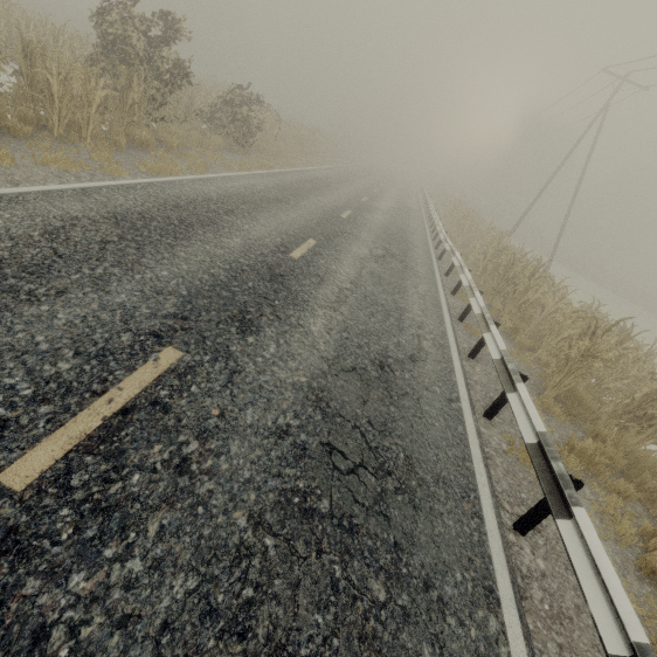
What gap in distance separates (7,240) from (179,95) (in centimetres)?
1377

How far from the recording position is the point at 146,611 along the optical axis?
200 centimetres

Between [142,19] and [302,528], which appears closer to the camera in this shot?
[302,528]

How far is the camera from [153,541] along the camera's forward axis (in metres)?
2.28

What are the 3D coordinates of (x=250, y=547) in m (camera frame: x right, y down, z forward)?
(-0.53, 1.46, 2.53)

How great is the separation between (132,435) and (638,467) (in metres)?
7.57

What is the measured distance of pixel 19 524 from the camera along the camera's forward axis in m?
2.03

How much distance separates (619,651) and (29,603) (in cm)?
347

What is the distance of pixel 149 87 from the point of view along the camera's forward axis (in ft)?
34.4

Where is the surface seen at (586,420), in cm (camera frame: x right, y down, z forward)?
(507, 180, 766)

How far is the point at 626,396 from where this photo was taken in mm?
8659

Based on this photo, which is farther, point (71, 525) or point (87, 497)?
point (87, 497)

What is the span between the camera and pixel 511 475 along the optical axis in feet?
16.6

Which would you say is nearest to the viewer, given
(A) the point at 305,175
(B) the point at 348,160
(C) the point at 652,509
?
(C) the point at 652,509

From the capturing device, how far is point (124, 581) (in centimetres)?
206

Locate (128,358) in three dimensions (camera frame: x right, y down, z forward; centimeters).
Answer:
(-184, 27, 335)

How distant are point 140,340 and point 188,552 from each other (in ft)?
6.75

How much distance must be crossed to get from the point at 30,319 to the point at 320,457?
2.89 meters

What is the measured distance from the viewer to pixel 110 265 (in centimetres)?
444

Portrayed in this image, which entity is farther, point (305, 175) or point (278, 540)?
point (305, 175)

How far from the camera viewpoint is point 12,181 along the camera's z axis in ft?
18.1

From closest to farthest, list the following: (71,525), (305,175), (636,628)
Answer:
(71,525), (636,628), (305,175)
